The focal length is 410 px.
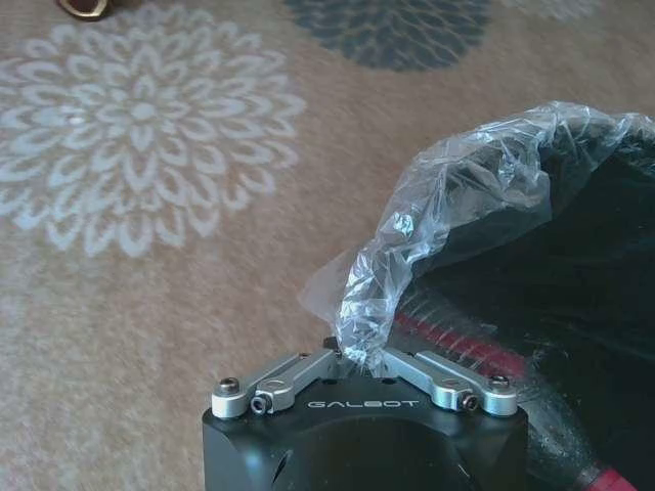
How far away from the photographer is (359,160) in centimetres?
56.4

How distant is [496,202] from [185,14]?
664mm

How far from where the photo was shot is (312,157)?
1.832 ft

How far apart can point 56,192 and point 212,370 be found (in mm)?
300

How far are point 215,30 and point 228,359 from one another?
514 mm

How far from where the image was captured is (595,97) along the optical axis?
0.662 meters

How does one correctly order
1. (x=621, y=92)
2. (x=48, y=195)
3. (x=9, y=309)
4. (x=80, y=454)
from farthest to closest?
1. (x=621, y=92)
2. (x=48, y=195)
3. (x=9, y=309)
4. (x=80, y=454)

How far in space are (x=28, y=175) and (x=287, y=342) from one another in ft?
1.277

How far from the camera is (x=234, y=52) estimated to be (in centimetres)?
62.0

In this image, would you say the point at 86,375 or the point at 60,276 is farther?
the point at 60,276

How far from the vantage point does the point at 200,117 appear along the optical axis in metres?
0.565

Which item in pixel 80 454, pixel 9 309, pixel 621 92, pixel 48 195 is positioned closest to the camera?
pixel 80 454

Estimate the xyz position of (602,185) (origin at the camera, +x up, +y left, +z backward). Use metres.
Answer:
(0.035, -0.144, -0.212)

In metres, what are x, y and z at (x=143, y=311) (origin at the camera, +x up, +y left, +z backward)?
(-0.067, 0.209, -0.451)

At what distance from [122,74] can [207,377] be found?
17.92 inches

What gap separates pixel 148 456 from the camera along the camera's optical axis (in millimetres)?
396

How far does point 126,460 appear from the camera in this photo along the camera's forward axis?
0.393m

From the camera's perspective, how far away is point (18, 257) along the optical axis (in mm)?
460

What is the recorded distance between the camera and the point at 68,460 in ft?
1.273

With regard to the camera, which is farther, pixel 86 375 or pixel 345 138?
pixel 345 138

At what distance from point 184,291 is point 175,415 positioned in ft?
0.441

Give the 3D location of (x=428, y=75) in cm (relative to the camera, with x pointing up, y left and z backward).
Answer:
(28.4, -15.9, -64.4)

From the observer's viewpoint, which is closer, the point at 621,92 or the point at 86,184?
the point at 86,184
